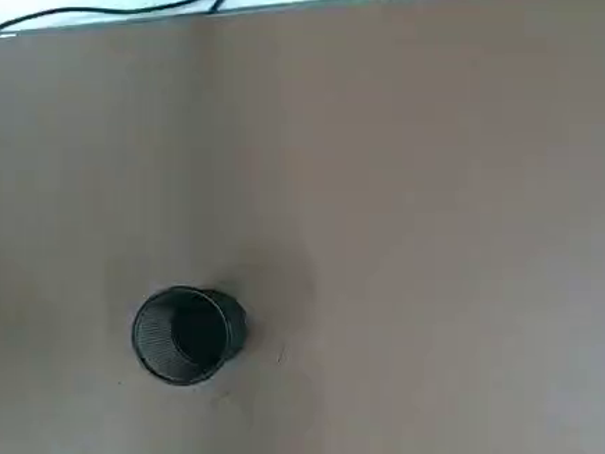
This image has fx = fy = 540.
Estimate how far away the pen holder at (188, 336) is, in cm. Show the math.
Actual span: about 11.2 cm
Edges: (131, 335), (246, 335)
Span in pixels = 246 - 131 = 115 px
Depth = focal length * actual span / span in pixels = 540 * 11.2 / 115 = 52.6 cm
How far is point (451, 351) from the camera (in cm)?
57.9
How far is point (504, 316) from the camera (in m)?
0.58
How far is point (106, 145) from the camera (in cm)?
58.2
